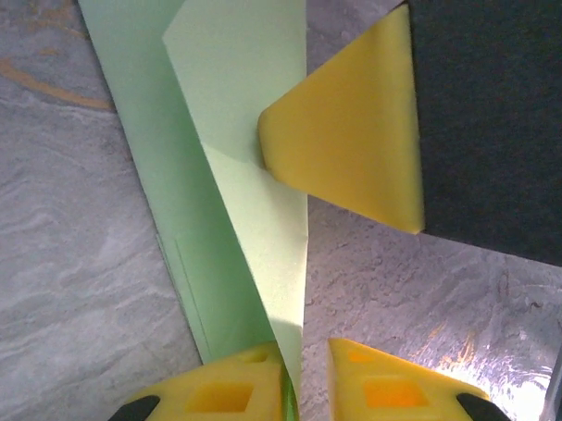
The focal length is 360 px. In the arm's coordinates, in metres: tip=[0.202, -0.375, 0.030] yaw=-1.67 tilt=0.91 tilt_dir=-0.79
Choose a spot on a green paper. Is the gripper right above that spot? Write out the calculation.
Green paper: at (237, 53)
Spot straight below the gripper: (305, 359)
Offset right in the picture ≈ -0.025 m
Offset up in the picture ≈ 0.075 m
Picture right, in the arm's axes = (cos(yaw), sin(yaw)) = (cos(-1.67), sin(-1.67)) = (-0.099, -0.995)
Picture up, in the arm's axes = (-sin(yaw), cos(yaw)) = (0.995, -0.099)
Move = offset right × picture right + offset up × picture up = -0.025 × (-0.099, -0.995) + 0.075 × (0.995, -0.099) = (0.077, 0.017) m
Target = tip + move = (0.202, -0.375) + (0.077, 0.017) = (0.279, -0.358) m
Distance to move = √(0.077² + 0.017²) = 0.079 m
Lined up (within 0.02 m)? 0.079 ≥ 0.02, so no
